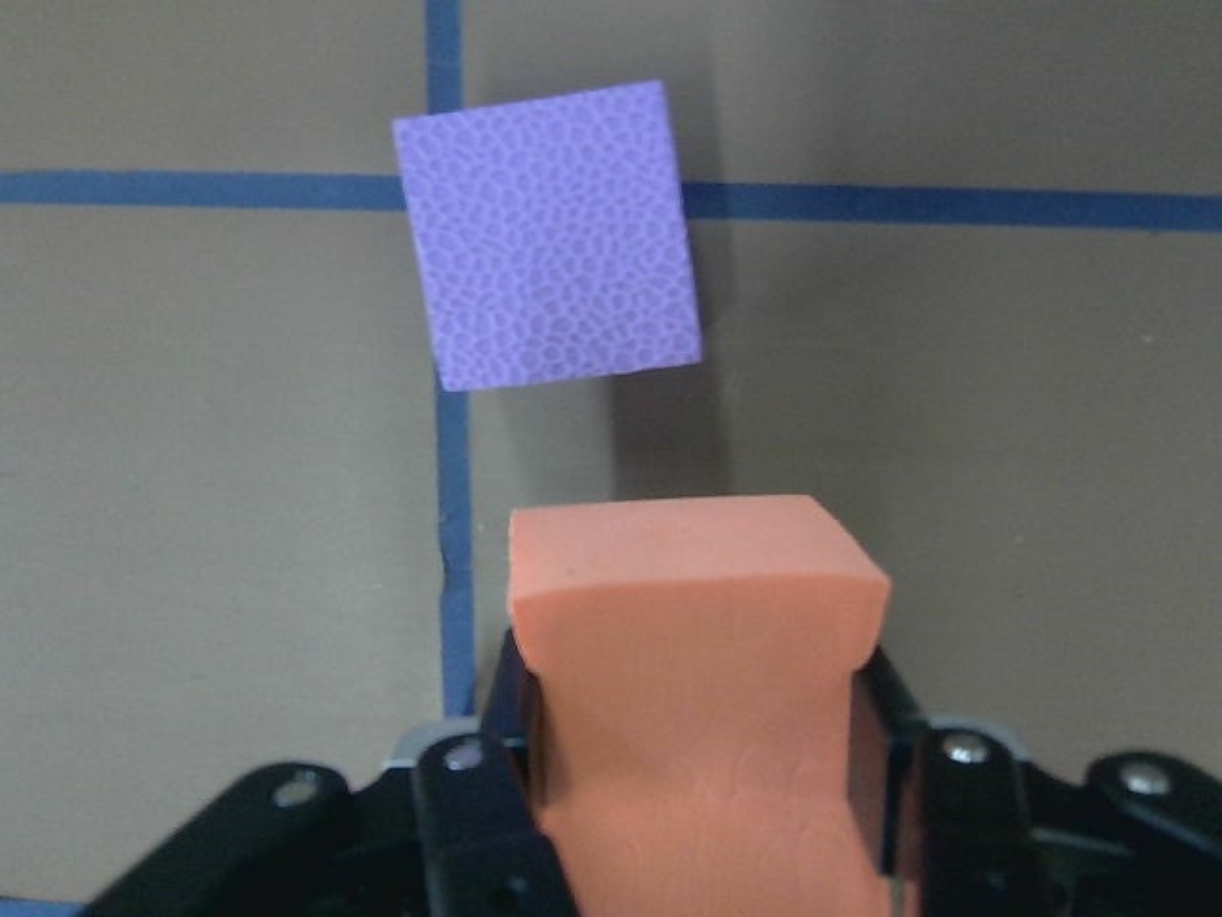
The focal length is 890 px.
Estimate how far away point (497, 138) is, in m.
0.19
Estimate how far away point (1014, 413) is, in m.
0.26
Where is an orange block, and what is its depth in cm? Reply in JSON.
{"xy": [694, 635], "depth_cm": 13.6}
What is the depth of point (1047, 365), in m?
0.26
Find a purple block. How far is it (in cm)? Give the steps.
Position in the image: (545, 209)
Edges: (528, 102), (570, 378)
Size in pixels = √((570 - 528)² + (378 - 102)²) = 279 px
Actual size ≈ 5.8 cm
Distance from the camera = focal length × actual size / size in pixels = 890 × 5.8 / 279 = 18.5 cm
